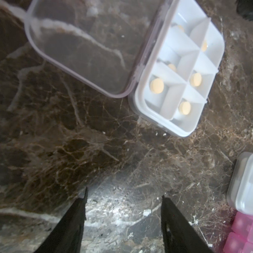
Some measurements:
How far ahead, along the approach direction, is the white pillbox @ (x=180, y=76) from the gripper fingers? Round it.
0.05 meters
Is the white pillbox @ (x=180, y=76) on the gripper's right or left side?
right
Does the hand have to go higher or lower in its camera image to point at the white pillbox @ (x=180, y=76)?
up
